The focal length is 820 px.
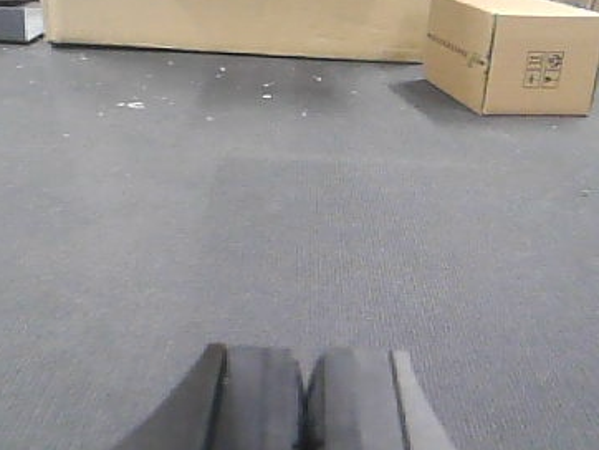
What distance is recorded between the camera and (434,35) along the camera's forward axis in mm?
838

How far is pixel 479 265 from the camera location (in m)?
0.47

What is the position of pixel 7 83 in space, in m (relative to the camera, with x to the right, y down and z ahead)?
(-0.272, -0.132, 0.758)

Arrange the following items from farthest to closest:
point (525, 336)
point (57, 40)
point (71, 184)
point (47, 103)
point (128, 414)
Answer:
point (57, 40)
point (47, 103)
point (71, 184)
point (525, 336)
point (128, 414)

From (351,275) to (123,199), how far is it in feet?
0.55

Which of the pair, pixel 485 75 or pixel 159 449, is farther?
pixel 485 75

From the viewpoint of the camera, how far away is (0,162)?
569 millimetres

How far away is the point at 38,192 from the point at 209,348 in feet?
1.42

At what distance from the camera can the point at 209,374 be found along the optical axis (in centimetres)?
11.1

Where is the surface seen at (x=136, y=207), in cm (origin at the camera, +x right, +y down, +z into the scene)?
(-10.3, -1.1, 51.2)

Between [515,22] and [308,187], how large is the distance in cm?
29.6

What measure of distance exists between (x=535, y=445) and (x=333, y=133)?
1.327 ft

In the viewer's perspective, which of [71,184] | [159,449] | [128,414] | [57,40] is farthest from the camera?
[57,40]

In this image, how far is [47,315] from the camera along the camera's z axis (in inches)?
15.08

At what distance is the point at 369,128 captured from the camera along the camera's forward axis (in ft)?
2.31

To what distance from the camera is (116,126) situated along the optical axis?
661 millimetres

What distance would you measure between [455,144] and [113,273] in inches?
13.63

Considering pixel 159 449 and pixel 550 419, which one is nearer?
pixel 159 449

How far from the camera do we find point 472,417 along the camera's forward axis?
33.3cm

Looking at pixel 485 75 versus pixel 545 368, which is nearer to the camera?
pixel 545 368

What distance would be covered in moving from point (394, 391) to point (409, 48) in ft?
2.91

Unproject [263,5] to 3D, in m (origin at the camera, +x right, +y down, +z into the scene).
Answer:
(-0.041, -0.249, 0.924)

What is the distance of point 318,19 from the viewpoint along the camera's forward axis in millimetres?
937
